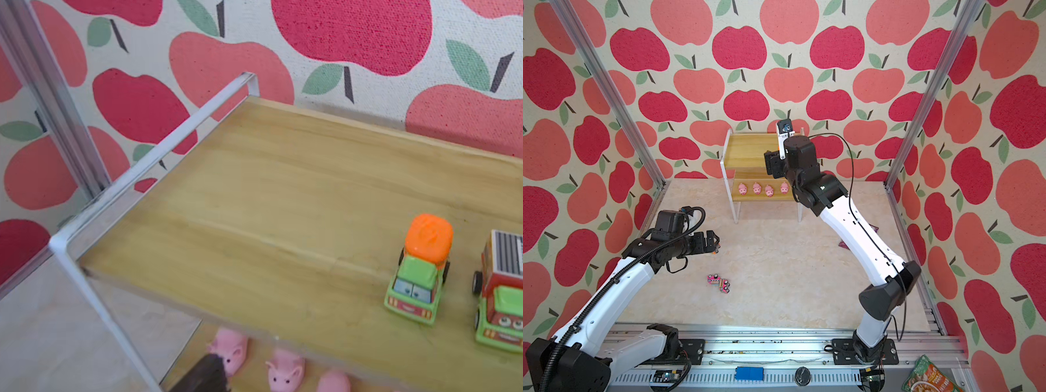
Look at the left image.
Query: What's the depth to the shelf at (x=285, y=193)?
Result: 296 millimetres.
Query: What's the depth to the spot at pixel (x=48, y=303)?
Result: 700 millimetres.
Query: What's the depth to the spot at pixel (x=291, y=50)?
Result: 468 millimetres.
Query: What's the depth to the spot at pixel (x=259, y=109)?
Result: 378 millimetres.
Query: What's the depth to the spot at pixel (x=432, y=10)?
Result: 349 millimetres.
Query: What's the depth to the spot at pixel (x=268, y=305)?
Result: 237 millimetres.
